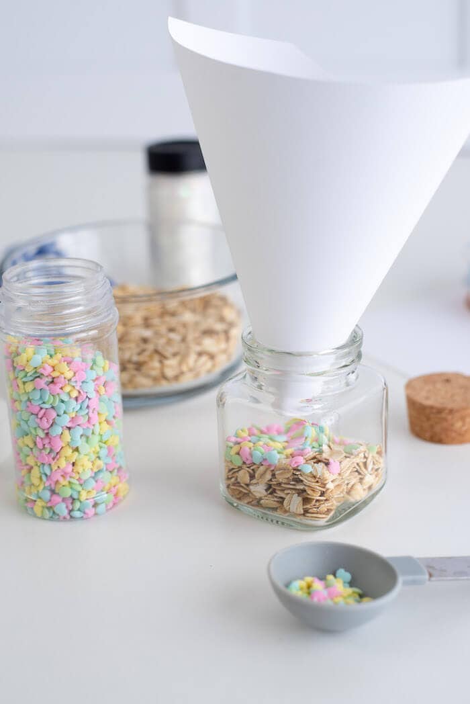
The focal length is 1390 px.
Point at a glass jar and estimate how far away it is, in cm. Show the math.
Pixel: (302, 434)
Edge pixels: (289, 526), (316, 353)
Apparent span = √((316 - 289)² + (526 - 353)²) = 175 px
Actual span ≈ 7.0 cm
Distance from the camera = focal length × actual span / apparent span = 1390 × 7.0 / 175 = 55.6 cm
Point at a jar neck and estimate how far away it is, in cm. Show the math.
Pixel: (302, 369)
Edge pixels: (247, 371), (356, 368)
Apparent span = √((356 - 247)² + (371 - 368)²) = 109 px
Actual span ≈ 4.3 cm
Distance from the camera = focal length × actual span / apparent span = 1390 × 4.3 / 109 = 54.8 cm
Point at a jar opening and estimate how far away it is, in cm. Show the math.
Pixel: (303, 359)
Edge pixels: (244, 356), (361, 356)
Apparent span = 361 - 244 = 117 px
Actual span ≈ 4.6 cm
Distance from the camera = focal length × actual span / apparent span = 1390 × 4.6 / 117 = 54.6 cm
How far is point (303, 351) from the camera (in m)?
0.54
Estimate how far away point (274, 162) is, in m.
0.49
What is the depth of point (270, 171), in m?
0.49
